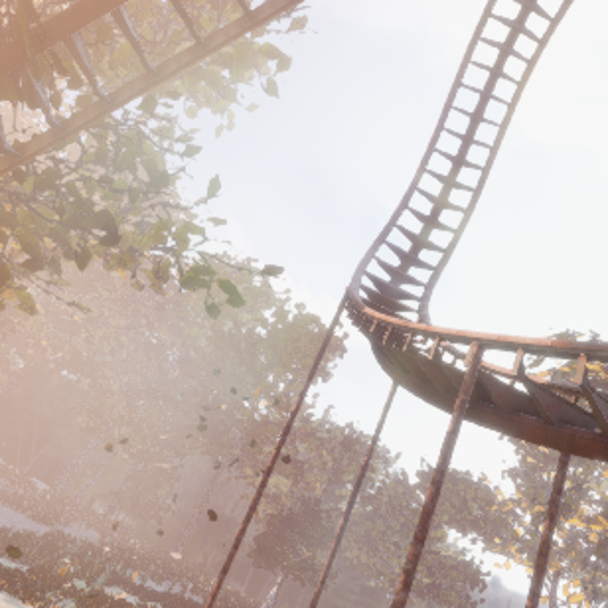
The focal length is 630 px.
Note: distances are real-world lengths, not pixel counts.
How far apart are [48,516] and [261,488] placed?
4976cm

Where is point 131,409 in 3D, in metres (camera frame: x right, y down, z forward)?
(-20.33, 12.30, 84.91)

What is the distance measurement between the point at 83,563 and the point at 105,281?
27889 millimetres

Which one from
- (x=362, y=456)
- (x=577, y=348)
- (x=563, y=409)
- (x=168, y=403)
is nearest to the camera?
(x=577, y=348)

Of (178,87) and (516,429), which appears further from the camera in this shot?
(178,87)

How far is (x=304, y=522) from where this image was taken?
52.4 m

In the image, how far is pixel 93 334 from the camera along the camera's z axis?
70601 millimetres

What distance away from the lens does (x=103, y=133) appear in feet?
43.7

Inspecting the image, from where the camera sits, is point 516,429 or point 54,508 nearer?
point 516,429

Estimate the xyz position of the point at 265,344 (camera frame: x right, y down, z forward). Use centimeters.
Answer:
(-341, 376, 6755)

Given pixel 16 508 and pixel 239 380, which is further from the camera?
pixel 239 380

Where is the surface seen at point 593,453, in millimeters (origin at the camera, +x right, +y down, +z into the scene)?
(3633, 1846, 7691)

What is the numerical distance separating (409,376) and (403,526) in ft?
199

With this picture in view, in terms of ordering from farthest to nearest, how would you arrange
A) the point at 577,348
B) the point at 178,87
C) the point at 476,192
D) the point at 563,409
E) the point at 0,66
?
1. the point at 476,192
2. the point at 178,87
3. the point at 0,66
4. the point at 563,409
5. the point at 577,348

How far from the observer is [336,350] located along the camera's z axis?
6908cm

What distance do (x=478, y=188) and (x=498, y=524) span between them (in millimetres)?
57427

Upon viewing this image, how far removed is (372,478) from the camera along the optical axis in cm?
7672

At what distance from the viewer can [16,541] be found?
44208mm

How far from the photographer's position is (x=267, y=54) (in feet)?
51.7

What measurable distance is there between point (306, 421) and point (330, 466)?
1401 cm

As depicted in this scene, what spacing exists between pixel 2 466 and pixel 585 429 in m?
83.9

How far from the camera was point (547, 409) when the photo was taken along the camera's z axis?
8.17 meters

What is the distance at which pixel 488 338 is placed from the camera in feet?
28.1
